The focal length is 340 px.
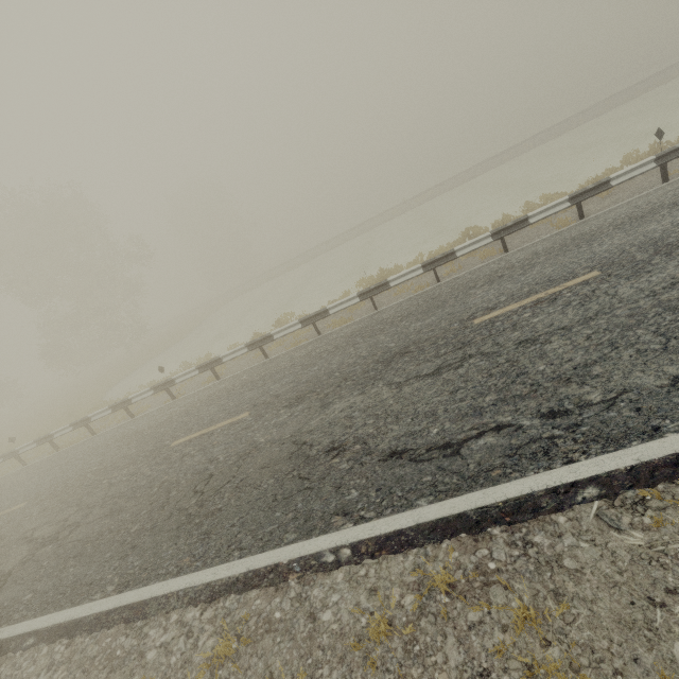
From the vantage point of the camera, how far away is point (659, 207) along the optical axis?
23.7 ft

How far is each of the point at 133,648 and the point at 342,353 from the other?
5922mm

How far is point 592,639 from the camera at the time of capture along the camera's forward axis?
2328 mm

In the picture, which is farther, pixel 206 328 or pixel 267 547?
pixel 206 328

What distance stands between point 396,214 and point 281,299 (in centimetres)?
1902

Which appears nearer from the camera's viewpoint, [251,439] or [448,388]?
[448,388]

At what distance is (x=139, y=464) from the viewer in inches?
317

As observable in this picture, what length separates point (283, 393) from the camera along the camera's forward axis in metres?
7.77

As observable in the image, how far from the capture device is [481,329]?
242 inches

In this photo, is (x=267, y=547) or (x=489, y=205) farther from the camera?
(x=489, y=205)

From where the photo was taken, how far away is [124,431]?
446 inches

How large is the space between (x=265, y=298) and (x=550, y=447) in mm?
28715

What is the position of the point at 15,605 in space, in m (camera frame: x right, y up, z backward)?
(-5.28, -4.33, -5.53)

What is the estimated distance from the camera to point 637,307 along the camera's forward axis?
471cm

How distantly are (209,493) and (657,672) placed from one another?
5464mm

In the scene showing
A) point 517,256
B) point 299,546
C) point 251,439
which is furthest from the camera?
point 517,256

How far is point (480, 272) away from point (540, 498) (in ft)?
22.6

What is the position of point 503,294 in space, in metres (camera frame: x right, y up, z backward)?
(3.37, 0.93, -6.98)

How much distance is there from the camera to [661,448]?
3049 millimetres

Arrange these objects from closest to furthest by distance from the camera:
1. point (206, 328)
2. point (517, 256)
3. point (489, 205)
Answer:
point (517, 256) < point (489, 205) < point (206, 328)

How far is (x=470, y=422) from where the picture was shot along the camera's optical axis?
4324 mm
